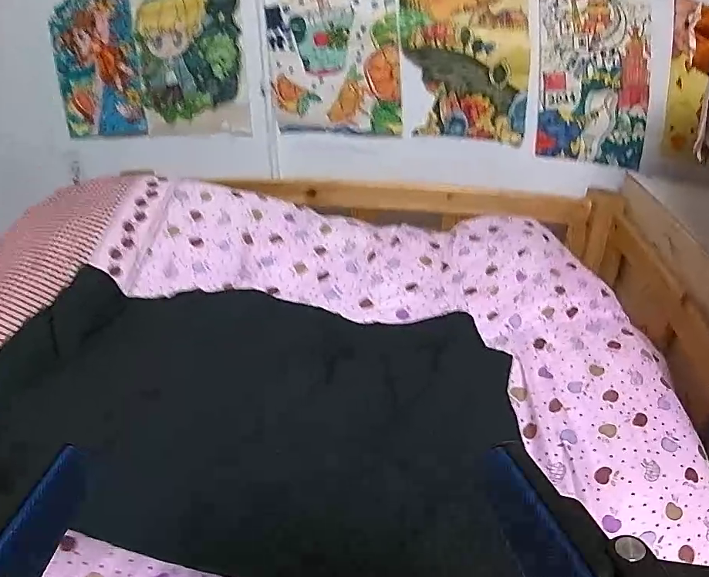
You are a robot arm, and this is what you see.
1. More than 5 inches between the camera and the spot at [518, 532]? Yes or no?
no
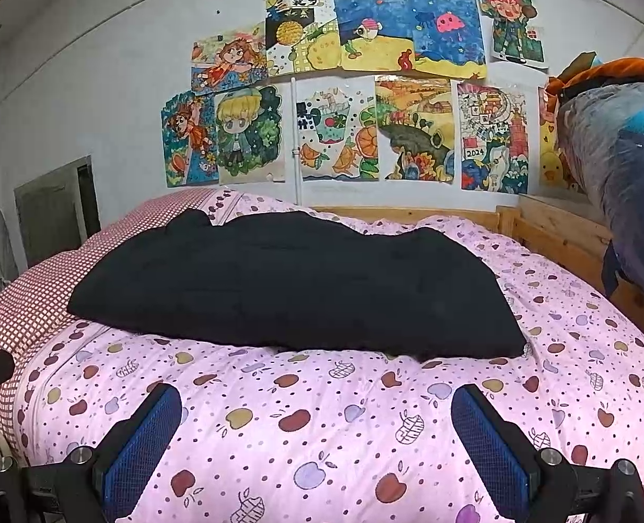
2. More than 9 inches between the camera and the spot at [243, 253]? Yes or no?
yes
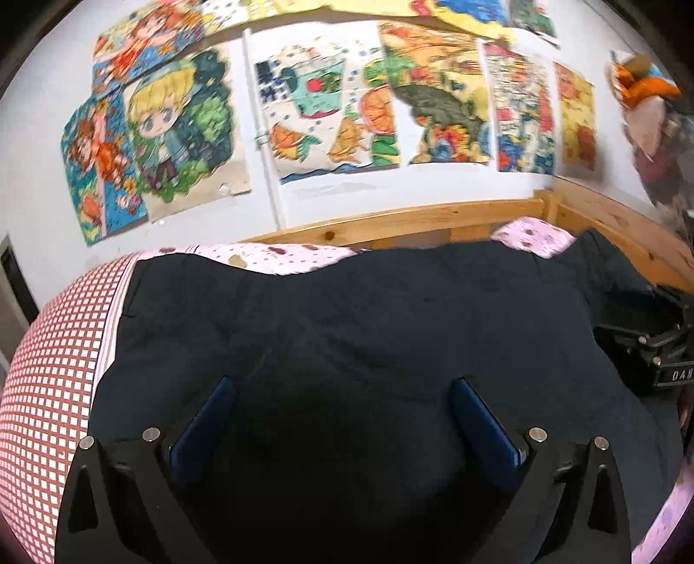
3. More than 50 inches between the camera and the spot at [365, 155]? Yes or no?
no
